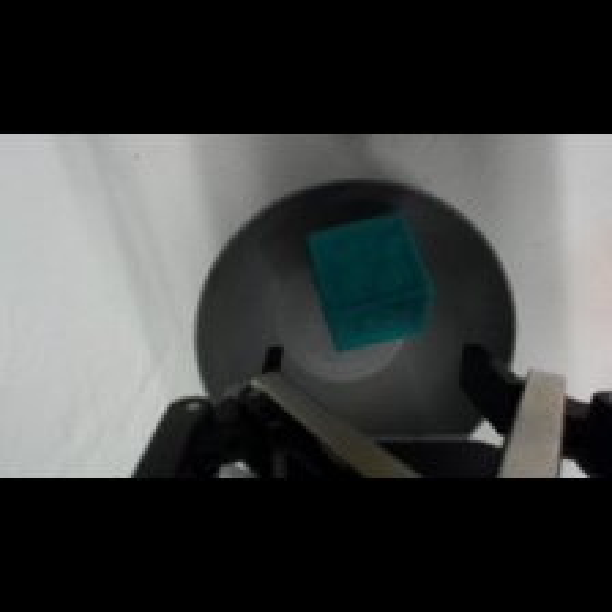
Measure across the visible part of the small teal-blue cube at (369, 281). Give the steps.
Physical size ≈ 5.4 cm
Edge pixels: (321, 294), (425, 268)
Size in the image = √((425 − 321)² + (294 − 268)²) = 107 px
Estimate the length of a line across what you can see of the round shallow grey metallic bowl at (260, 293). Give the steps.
Physical size ≈ 16.8 cm
Edge pixels: (210, 271), (511, 339)
Size in the image = √((511 − 210)² + (339 − 271)²) = 309 px
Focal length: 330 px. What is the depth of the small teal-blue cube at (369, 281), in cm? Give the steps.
Depth = focal length × physical size / size in the image = 330 × 5.4 / 107 = 16.7 cm
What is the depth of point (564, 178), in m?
0.220
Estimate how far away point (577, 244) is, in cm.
22.8
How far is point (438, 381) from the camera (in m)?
0.226
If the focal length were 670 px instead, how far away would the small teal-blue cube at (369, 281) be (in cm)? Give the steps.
Depth = focal length × physical size / size in the image = 670 × 5.4 / 107 = 33.8 cm
